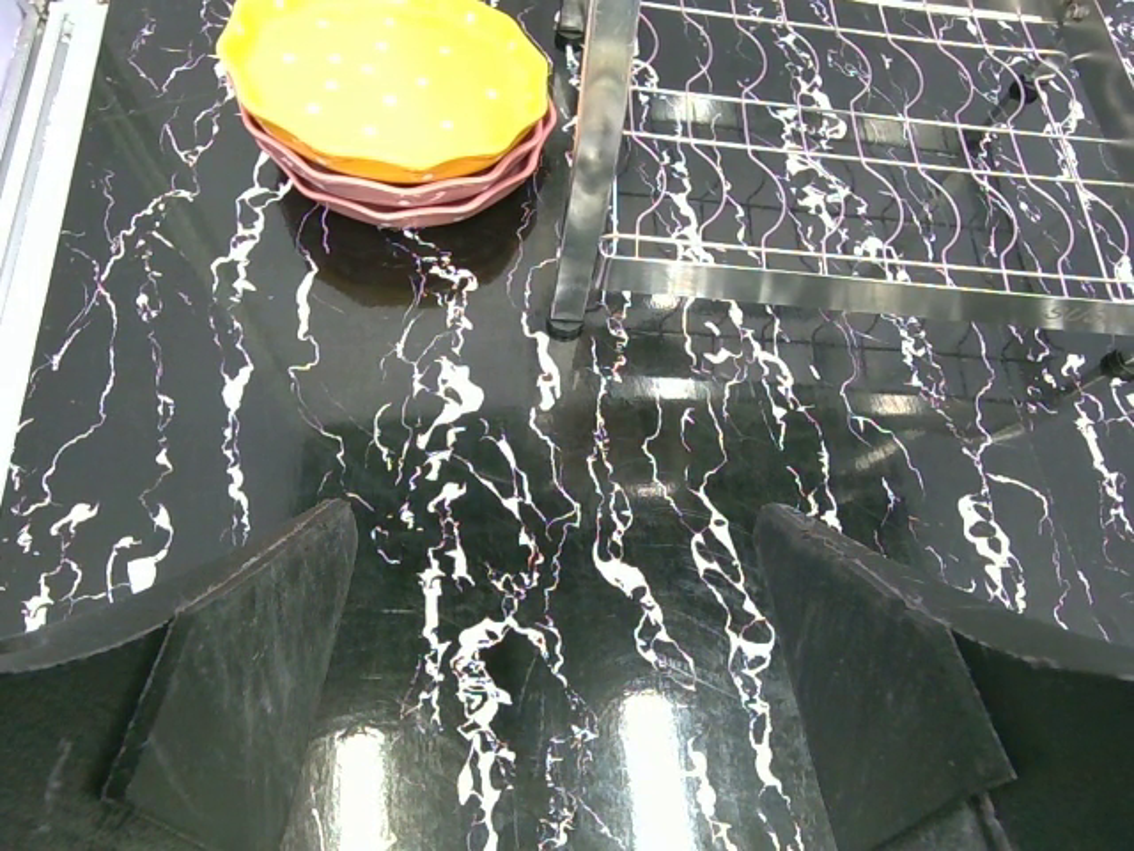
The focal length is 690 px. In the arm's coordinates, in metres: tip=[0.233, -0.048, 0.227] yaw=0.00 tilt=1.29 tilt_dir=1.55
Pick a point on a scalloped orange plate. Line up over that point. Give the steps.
Scalloped orange plate: pixel (381, 80)
Where the gripper would land: (520, 648)
Offset right in the picture ≈ -0.103 m
Offset up in the picture ≈ 0.331 m
Picture right, in the arm's axes = (cos(yaw), sin(yaw)) = (cos(0.00), sin(0.00)) = (1.000, 0.000)
Picture up, in the arm's axes = (-sin(yaw), cos(yaw)) = (0.000, 1.000)
Move = offset right * picture right + offset up * picture up = -0.103 * (1.000, 0.000) + 0.331 * (0.000, 1.000) = (-0.103, 0.331) m
New position = tip + move = (0.233, -0.048) + (-0.103, 0.331) = (0.130, 0.283) m
Length of the move = sqrt((-0.103)^2 + 0.331^2) = 0.347 m
Lined up before the move (within 0.02 m)? 0.347 >= 0.02, so no
